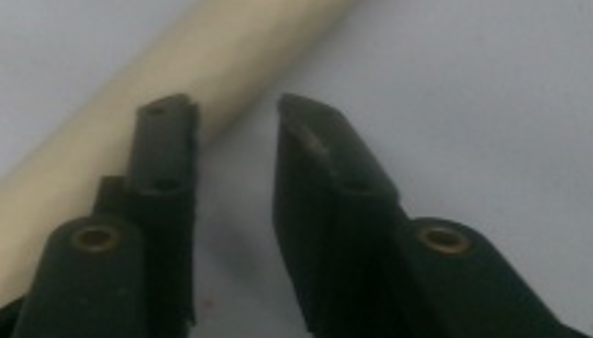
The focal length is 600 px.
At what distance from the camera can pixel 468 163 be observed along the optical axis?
0.14m

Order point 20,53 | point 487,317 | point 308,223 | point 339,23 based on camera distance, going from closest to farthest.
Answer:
point 487,317 → point 308,223 → point 20,53 → point 339,23

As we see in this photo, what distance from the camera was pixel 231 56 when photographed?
0.10 metres

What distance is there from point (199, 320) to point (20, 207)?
1.78 inches

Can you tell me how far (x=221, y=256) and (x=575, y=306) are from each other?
0.244 feet

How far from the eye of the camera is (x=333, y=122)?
9.5cm

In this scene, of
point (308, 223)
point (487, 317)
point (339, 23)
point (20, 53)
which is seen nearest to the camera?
point (487, 317)

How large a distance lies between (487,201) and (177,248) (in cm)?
8.5

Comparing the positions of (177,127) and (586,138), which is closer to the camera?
(177,127)

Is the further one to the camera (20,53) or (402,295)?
(20,53)

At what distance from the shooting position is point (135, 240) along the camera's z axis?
70 mm

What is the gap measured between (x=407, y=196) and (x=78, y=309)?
8.9 cm

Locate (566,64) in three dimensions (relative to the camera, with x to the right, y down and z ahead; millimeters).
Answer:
(63, -25, 155)

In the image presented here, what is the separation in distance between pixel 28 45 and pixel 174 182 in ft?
0.24

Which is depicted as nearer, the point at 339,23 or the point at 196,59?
the point at 196,59

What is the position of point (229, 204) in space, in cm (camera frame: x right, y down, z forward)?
(-1.5, 0.7, 12.6)

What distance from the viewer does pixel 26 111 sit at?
12.1cm

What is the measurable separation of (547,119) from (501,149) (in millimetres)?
15

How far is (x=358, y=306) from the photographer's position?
8.2cm

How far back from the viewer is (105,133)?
0.305 ft

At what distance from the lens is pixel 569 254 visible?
141 mm

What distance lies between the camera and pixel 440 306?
0.07 m

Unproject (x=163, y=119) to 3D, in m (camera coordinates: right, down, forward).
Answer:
(-0.021, -0.008, 0.090)
